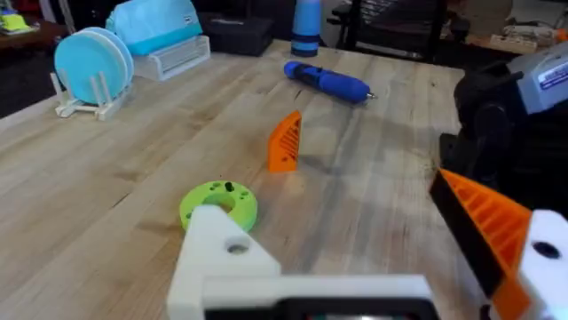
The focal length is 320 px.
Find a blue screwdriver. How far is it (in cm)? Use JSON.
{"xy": [342, 85], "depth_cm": 64.1}
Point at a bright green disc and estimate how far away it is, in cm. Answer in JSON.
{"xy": [227, 195], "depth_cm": 38.9}
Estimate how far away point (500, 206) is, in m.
0.13
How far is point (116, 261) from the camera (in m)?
0.33
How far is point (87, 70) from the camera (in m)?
0.55
